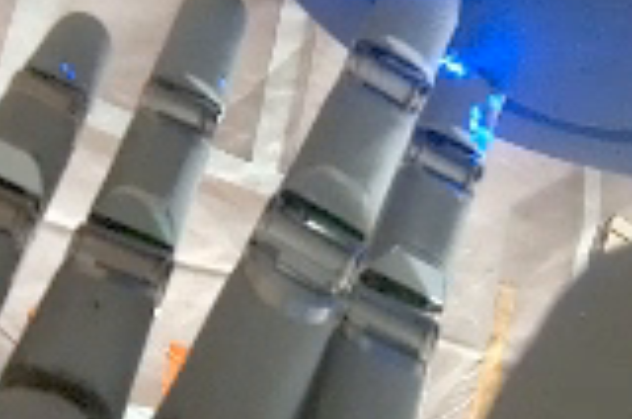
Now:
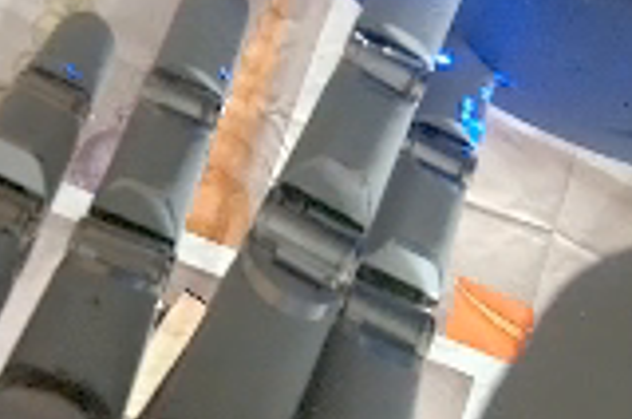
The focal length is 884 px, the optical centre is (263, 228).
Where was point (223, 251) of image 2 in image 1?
out of view
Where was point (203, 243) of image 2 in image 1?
out of view
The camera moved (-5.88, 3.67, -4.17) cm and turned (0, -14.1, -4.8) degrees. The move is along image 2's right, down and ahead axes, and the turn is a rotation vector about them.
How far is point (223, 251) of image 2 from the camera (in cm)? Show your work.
Match in image 1: out of view, so can't triangulate
Depth by eye ≈ 53.1 cm
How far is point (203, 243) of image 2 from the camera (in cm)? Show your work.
Match in image 1: out of view, so can't triangulate
Depth by eye ≈ 52.6 cm
